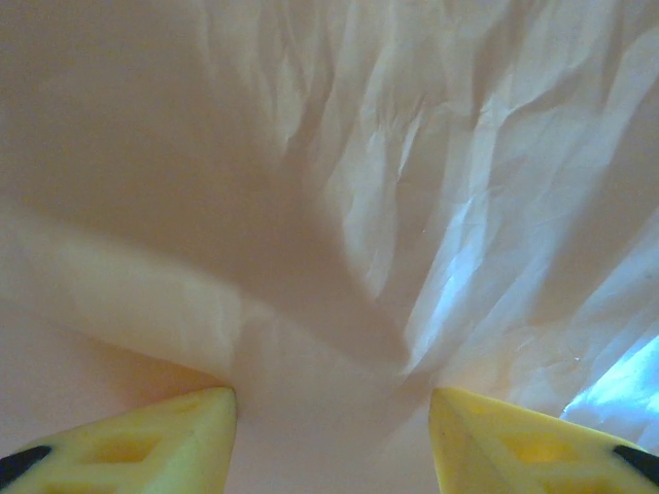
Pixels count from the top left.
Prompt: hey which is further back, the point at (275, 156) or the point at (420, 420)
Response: point at (420, 420)

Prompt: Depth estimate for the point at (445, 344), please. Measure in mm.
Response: 85

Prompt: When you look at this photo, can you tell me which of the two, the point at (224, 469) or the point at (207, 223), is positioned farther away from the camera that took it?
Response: point at (224, 469)

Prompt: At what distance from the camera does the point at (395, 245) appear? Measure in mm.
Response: 72

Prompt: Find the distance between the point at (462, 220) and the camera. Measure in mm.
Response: 70

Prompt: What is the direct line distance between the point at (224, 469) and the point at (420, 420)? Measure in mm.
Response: 46

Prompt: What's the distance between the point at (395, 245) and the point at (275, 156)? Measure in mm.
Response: 26

